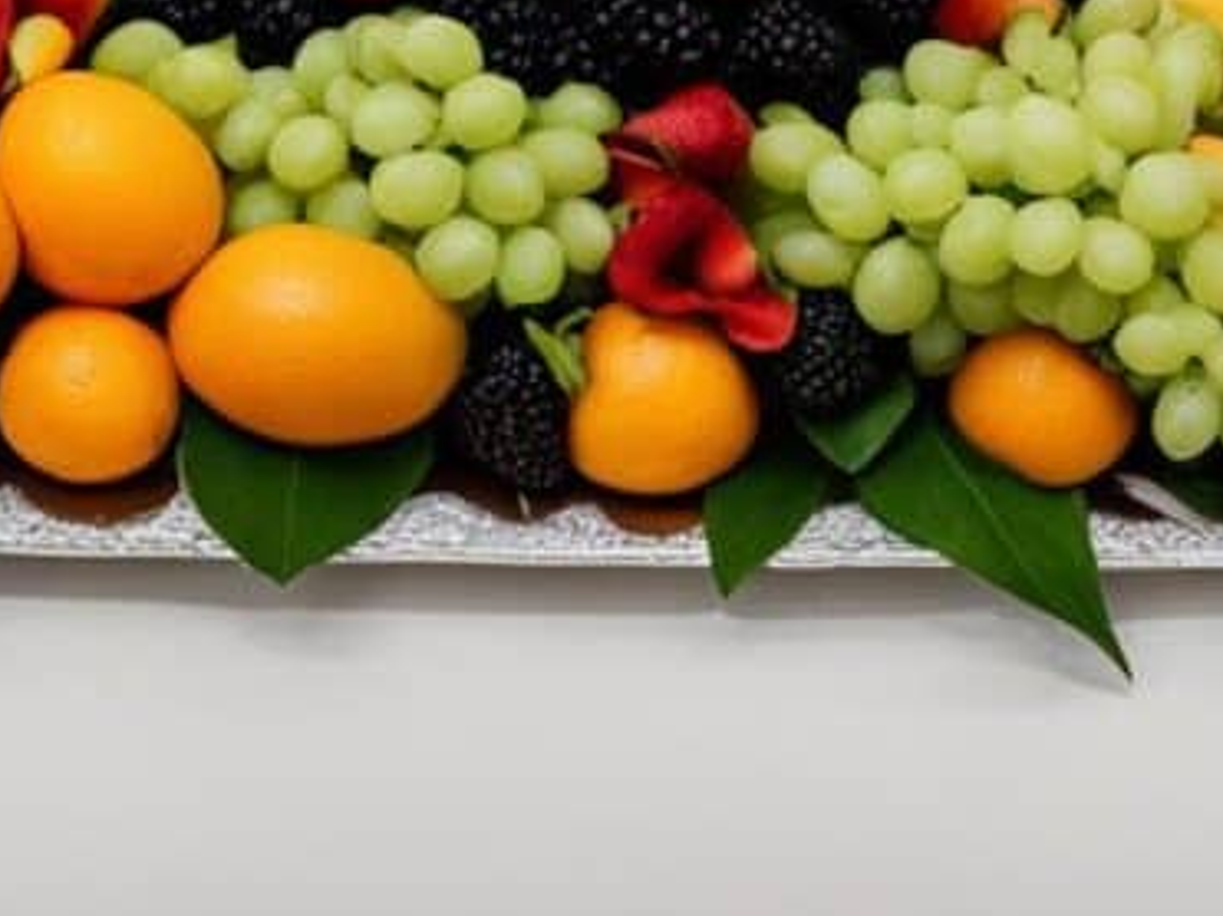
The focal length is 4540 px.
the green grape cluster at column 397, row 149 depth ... 1078 millimeters
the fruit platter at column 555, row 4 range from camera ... 1120 millimeters
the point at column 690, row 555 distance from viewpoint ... 1056 millimeters
